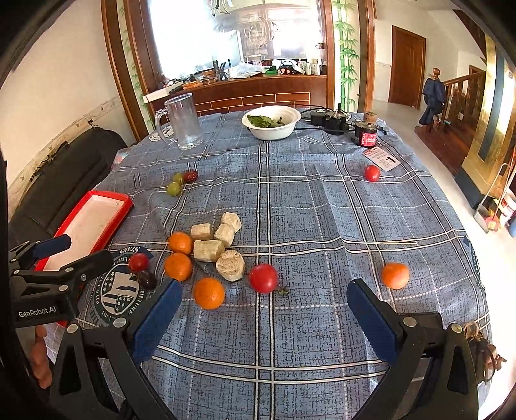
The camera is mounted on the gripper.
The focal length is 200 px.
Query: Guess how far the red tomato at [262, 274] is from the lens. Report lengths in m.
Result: ~0.209 m
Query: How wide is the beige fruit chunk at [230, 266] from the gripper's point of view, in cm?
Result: ~3.3 cm
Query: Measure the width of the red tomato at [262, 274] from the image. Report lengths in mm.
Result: ~31 mm
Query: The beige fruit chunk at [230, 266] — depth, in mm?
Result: ~221 mm
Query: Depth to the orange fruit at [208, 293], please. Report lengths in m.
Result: ~0.195 m
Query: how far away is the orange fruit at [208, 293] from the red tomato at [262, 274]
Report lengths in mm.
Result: ~61 mm
